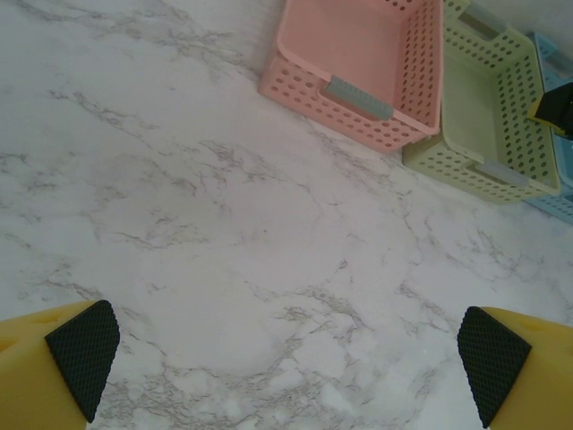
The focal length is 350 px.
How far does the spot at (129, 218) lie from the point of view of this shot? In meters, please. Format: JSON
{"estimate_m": 0.312}
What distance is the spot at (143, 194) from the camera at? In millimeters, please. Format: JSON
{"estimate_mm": 324}
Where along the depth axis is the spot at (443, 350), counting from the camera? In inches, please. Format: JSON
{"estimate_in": 16.2}
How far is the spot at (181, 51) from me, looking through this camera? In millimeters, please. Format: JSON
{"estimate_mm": 388}
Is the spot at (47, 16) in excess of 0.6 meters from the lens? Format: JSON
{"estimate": false}
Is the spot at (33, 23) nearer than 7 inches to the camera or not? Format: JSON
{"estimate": false}
